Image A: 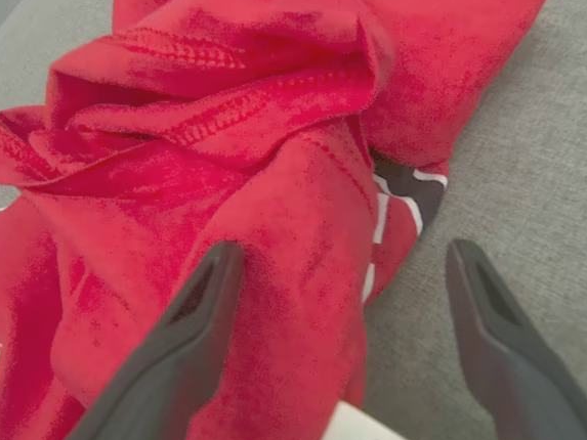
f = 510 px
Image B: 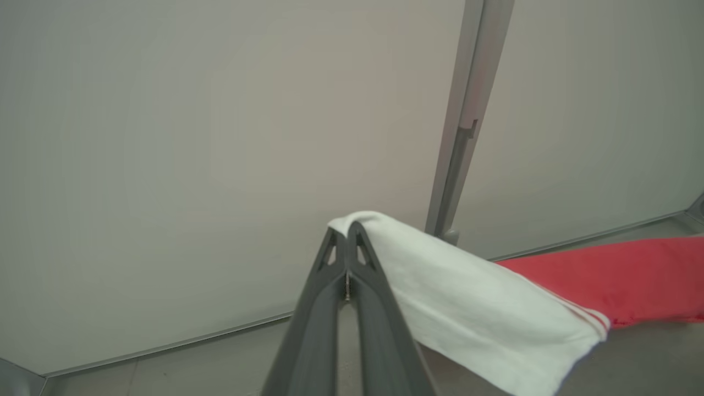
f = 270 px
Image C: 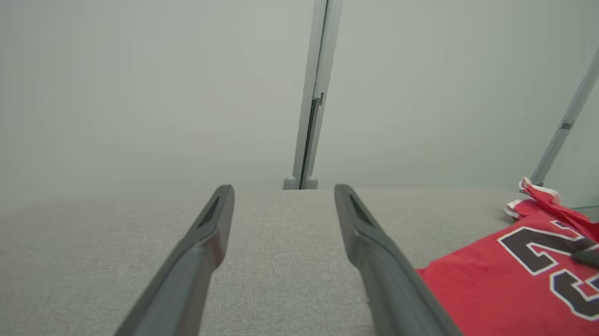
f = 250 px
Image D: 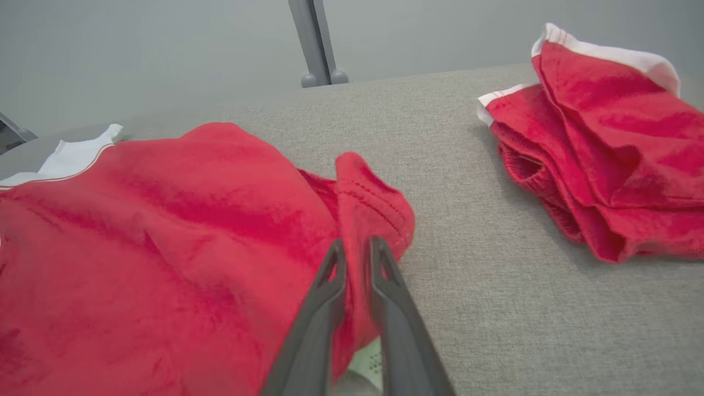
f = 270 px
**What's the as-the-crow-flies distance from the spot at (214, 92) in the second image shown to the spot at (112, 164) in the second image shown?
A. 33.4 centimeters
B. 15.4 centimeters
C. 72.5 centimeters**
B. 15.4 centimeters

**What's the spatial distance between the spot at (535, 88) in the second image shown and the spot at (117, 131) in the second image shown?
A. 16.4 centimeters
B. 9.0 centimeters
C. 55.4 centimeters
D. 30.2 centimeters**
C. 55.4 centimeters

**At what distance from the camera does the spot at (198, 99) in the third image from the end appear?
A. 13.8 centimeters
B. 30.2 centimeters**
B. 30.2 centimeters

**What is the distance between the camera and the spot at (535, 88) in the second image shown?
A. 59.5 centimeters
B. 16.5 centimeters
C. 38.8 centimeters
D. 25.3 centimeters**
C. 38.8 centimeters

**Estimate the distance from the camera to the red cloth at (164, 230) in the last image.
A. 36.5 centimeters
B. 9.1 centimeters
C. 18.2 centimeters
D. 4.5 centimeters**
C. 18.2 centimeters

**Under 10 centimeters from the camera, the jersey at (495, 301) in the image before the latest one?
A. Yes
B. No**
B. No

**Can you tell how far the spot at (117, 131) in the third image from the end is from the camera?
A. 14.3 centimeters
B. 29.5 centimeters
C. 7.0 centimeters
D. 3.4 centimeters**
B. 29.5 centimeters

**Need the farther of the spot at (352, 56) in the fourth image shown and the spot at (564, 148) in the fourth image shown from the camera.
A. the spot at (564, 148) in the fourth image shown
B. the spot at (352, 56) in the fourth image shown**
B. the spot at (352, 56) in the fourth image shown

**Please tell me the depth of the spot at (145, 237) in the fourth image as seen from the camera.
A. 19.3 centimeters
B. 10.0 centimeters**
A. 19.3 centimeters

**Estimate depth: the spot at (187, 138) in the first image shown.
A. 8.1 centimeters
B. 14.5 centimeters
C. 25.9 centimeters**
B. 14.5 centimeters

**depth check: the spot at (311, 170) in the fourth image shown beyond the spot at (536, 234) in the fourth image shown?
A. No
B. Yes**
B. Yes

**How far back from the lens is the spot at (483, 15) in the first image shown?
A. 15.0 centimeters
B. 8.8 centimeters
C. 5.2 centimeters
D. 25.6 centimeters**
A. 15.0 centimeters

